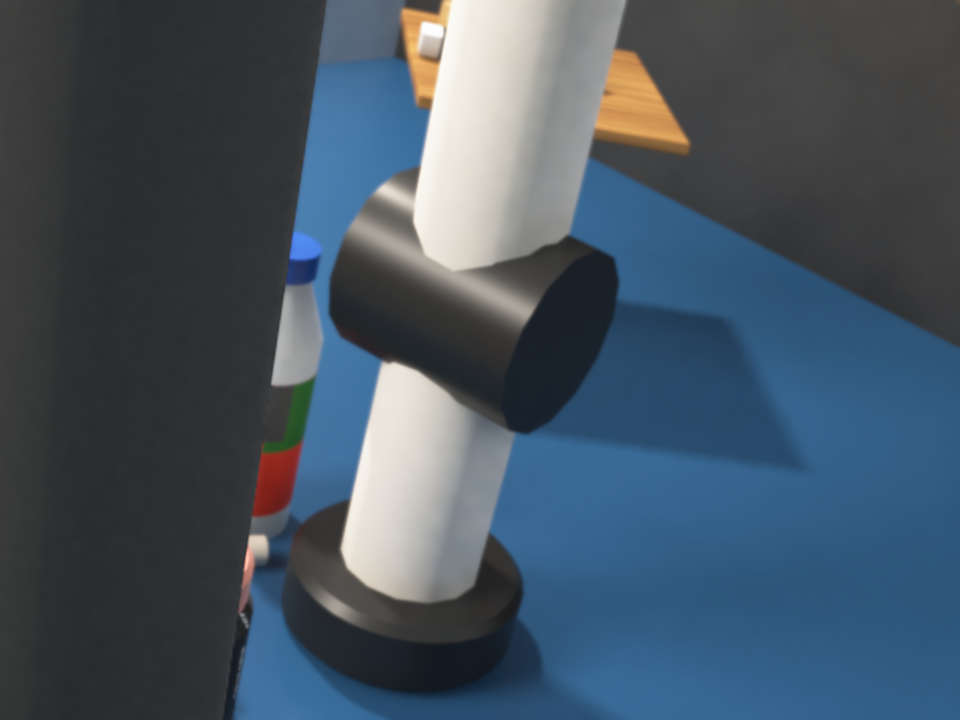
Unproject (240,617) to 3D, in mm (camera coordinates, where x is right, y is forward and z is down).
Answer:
(-77, 501, 83)

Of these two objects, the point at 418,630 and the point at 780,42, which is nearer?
the point at 418,630

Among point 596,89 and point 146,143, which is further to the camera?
point 596,89

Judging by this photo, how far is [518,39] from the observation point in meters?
0.557

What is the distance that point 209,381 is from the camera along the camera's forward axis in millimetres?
239

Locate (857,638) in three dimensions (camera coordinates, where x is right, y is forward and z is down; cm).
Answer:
(19.3, 79.2, 14.2)

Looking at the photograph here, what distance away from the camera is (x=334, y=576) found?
2.236 feet

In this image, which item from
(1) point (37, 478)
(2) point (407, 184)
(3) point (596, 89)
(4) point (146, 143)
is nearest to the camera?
(4) point (146, 143)

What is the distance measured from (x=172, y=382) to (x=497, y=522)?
0.586 metres

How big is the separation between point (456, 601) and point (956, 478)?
16.63 inches

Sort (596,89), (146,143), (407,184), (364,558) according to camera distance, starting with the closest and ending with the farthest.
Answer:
(146,143) → (596,89) → (407,184) → (364,558)

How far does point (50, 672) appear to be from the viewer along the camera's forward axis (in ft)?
0.845

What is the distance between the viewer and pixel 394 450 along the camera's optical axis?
651 millimetres

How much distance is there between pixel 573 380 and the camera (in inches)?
25.67

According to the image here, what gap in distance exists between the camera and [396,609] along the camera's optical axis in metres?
0.671

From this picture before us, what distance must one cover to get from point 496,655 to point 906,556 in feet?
0.970

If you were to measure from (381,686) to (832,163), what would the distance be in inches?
26.62

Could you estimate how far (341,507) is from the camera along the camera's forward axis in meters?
0.730

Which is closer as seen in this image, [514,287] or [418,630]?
[514,287]

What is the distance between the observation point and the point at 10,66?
21.0 centimetres

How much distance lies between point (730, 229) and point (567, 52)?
2.391 ft

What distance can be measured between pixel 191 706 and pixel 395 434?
0.373 metres

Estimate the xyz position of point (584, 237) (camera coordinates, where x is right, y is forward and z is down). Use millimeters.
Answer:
(80, 1185, -93)
